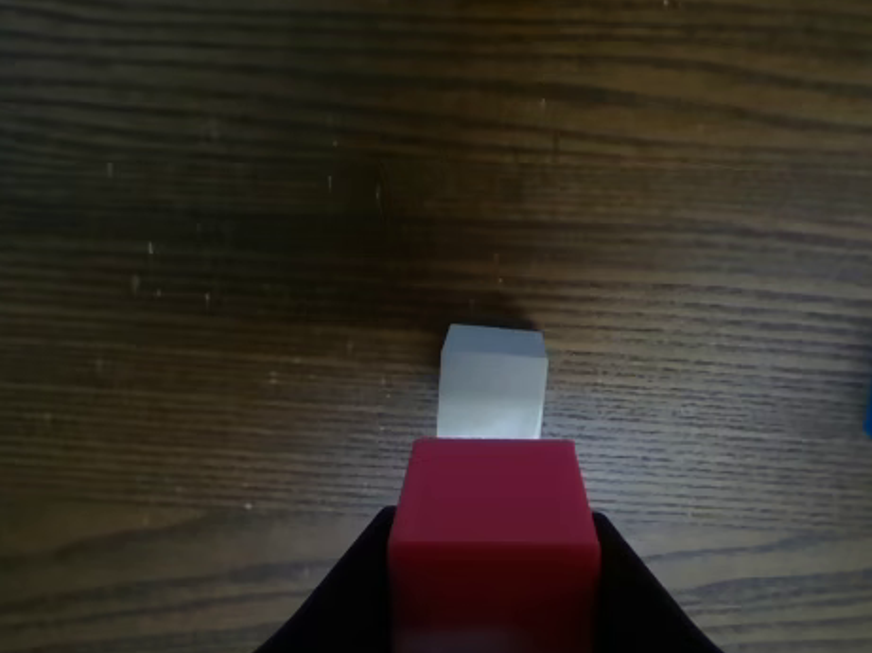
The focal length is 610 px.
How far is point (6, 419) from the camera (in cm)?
18.3
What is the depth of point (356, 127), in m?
0.162
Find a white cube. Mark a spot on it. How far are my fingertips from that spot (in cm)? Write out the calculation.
Where the fingertips would meet: pixel (488, 549), depth ≈ 9.7 cm
White cube: pixel (492, 358), depth ≈ 15.2 cm
Ahead = object depth − fingertip depth = 15.2 − 9.7 = 5.5 cm
Right of the fingertips ≈ 0.1 cm
Down from the fingertips ≈ -2.7 cm
Distance = √(ahead² + right² + down²) = √(5.5² + 0.1² + (-2.7)²) = 6.1 cm
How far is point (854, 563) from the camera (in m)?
0.188
